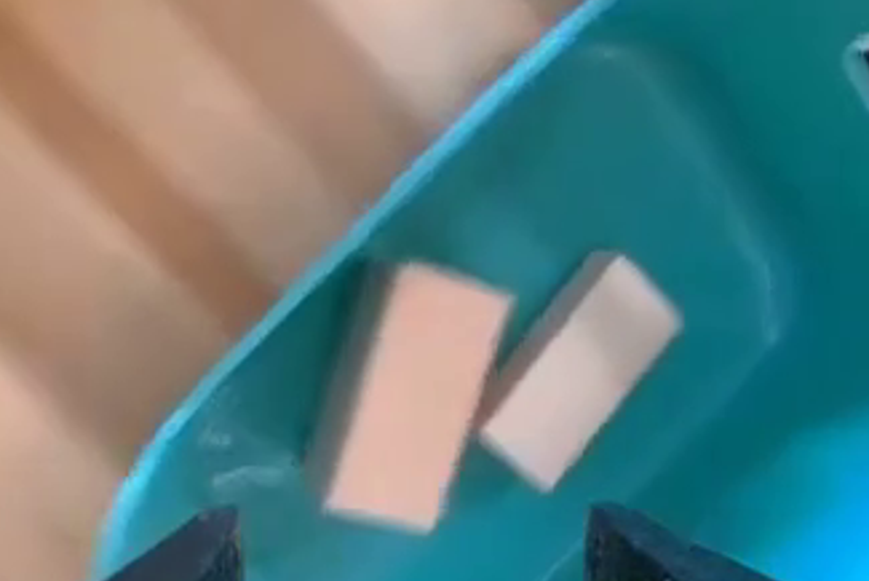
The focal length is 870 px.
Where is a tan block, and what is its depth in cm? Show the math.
Location: (429, 314)
Endpoints: (365, 517), (447, 271)
Apparent size = √((447 − 365)² + (517 − 271)²) = 259 px
Physical size ≈ 6.1 cm
Depth = focal length × physical size ÷ apparent size = 870 × 6.1 ÷ 259 = 20.5 cm
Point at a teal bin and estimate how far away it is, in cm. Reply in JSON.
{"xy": [840, 413], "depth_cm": 23.6}
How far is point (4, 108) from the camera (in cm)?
19.8
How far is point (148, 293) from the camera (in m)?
0.215
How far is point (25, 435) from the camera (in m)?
0.214
